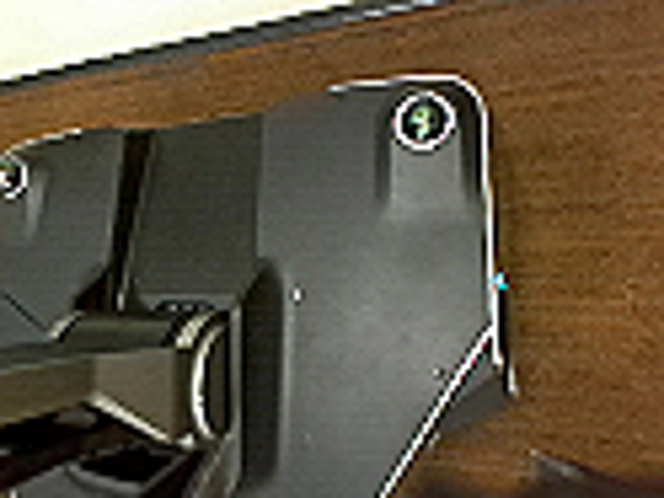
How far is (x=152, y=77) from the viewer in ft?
2.946

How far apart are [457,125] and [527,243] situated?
0.207 m

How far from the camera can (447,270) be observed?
1.466 ft

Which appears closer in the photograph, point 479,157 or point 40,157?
point 479,157

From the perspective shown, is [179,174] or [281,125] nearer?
[281,125]

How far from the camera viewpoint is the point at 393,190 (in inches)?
18.60

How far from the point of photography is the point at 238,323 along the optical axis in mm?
442

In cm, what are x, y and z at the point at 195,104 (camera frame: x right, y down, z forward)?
(-24.1, -25.5, 84.0)

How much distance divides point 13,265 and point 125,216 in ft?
0.578

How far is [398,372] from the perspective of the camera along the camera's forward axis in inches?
17.34

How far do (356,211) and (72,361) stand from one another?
28.0 centimetres

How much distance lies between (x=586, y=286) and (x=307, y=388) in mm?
393

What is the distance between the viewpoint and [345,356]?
45.5 centimetres

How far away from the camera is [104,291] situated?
555mm

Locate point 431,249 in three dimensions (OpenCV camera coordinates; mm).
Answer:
(91, 0, 454)

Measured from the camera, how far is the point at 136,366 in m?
0.360

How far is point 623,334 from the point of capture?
1.937 feet

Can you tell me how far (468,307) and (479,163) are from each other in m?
0.135

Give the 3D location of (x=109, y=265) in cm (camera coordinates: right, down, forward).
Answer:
(-26.4, 1.9, 56.1)

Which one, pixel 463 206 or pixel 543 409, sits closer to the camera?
pixel 463 206

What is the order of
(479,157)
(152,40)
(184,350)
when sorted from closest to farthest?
(184,350) → (479,157) → (152,40)

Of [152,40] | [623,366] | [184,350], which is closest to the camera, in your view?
[184,350]

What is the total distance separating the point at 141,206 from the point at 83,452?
1.117ft
